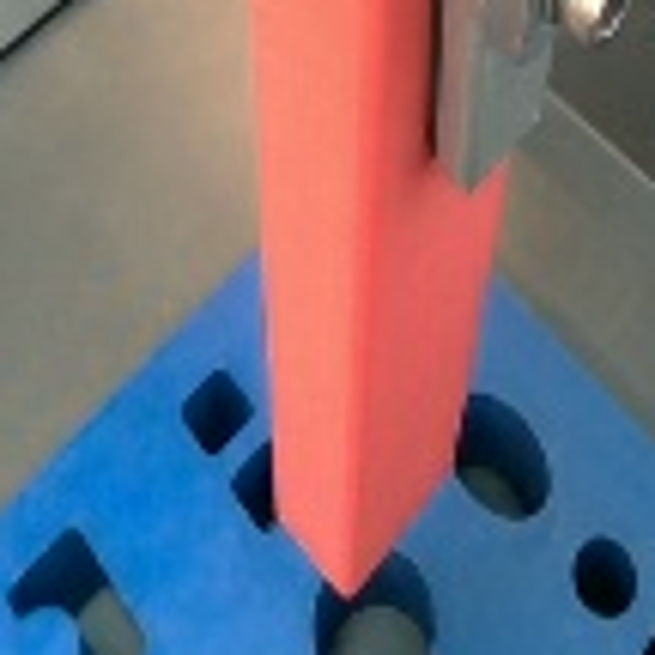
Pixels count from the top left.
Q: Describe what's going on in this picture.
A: A long red block is held upright by a grey gripper part near the top of the view. Below it is a blue board with holes of different shapes, including round and square ones. The board rests on a plain greyish-brown surface.
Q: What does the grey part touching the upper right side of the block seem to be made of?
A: It seems to be made of metal.
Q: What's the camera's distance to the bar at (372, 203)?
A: Roughly 14 cm.
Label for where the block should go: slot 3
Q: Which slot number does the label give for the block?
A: The label gives slot 3.
